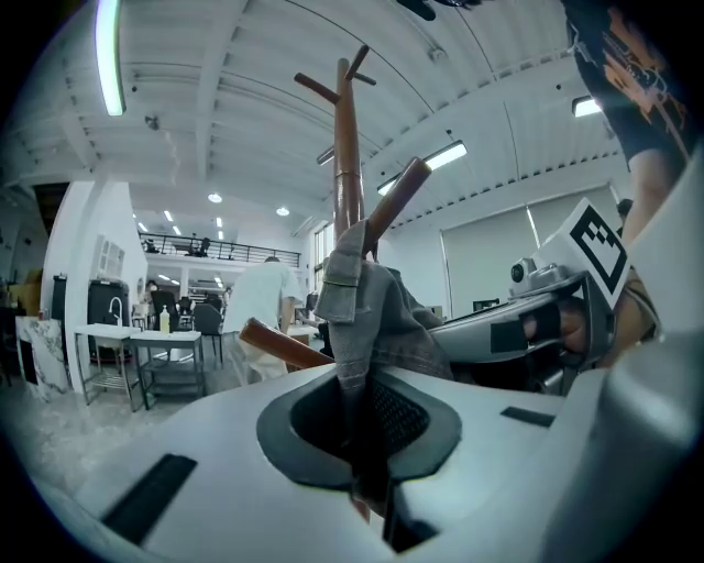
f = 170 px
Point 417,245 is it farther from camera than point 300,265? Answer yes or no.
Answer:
no
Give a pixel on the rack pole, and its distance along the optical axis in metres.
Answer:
348,143, 0.17 metres
